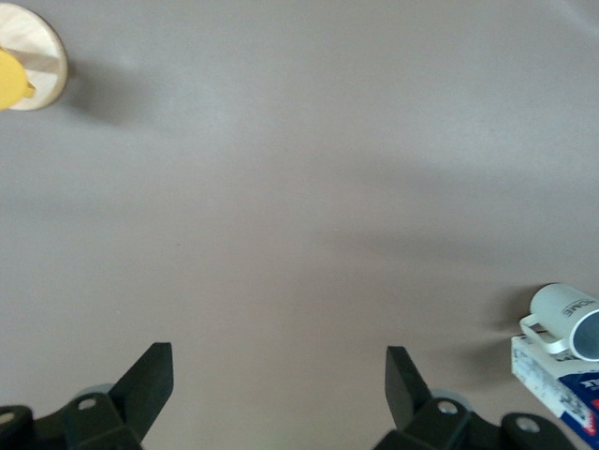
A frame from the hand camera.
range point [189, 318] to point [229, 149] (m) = 0.278
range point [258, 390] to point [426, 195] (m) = 0.425
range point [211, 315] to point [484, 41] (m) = 0.568
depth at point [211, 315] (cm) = 58.5
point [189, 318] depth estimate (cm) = 58.6
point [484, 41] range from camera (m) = 0.494
